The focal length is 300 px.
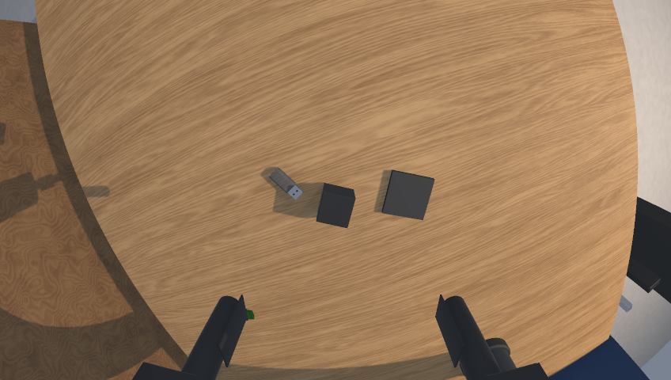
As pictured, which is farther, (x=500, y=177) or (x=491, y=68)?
(x=500, y=177)

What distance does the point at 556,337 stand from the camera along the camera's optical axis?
16.09 inches

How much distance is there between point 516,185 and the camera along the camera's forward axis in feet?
1.043

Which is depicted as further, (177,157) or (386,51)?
(177,157)

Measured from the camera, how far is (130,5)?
0.249 metres

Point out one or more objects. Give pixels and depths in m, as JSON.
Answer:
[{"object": "cube", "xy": [335, 205], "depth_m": 0.290}, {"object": "tile", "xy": [407, 195], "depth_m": 0.315}, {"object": "plug", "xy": [286, 183], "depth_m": 0.308}]

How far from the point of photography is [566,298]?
0.378 meters

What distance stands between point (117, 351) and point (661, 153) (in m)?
2.966

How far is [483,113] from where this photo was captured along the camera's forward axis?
0.961ft

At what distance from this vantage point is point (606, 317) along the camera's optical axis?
40.7 cm

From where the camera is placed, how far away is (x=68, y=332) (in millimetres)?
343

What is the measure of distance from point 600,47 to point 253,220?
52.1 centimetres

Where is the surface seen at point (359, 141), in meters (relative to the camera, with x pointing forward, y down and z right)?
(0.303, -0.050, 0.025)

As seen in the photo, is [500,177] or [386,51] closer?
[386,51]

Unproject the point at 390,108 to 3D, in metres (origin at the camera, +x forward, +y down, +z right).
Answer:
(0.293, -0.084, 0.057)

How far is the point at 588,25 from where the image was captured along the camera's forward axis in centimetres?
25.1

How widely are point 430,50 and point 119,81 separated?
36.4 centimetres

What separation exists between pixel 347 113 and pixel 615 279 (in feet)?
1.959
